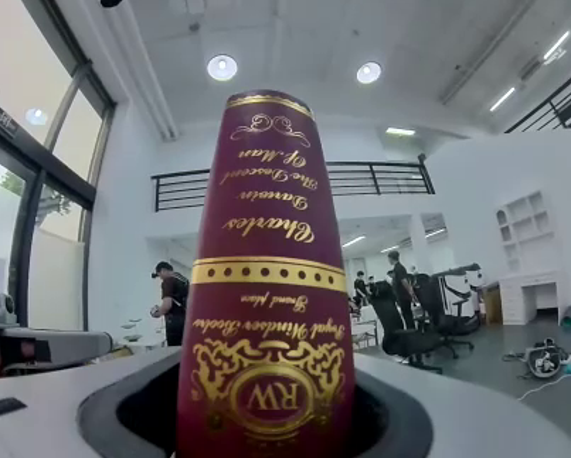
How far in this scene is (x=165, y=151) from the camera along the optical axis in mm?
4030

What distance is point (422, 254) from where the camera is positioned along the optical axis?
410.4 cm

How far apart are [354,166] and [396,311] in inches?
130.45

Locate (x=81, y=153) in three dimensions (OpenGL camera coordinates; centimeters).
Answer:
(-280.0, 113.2, -212.0)

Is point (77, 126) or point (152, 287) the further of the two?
point (152, 287)

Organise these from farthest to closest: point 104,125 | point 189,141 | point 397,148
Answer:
point 397,148, point 189,141, point 104,125

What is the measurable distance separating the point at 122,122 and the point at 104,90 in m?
0.70

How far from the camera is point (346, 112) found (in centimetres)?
484.6

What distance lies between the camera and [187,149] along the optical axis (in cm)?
411.8

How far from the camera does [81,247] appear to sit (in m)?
1.93

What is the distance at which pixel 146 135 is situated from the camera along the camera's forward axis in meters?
3.46

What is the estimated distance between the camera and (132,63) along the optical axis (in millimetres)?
2521

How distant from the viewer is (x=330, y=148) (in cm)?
474.7

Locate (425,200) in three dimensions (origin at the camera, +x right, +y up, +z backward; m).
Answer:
(3.158, 0.659, -4.485)

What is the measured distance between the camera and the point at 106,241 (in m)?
2.12

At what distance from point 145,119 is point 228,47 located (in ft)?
7.40

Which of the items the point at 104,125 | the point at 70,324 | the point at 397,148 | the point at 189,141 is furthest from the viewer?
the point at 397,148

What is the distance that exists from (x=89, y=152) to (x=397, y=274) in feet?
16.73

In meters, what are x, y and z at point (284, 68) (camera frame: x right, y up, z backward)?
(0.071, 3.687, -4.354)

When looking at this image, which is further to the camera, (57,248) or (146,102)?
(146,102)

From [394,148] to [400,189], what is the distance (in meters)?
2.53

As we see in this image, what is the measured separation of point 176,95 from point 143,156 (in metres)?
1.94

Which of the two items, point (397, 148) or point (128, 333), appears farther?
point (397, 148)
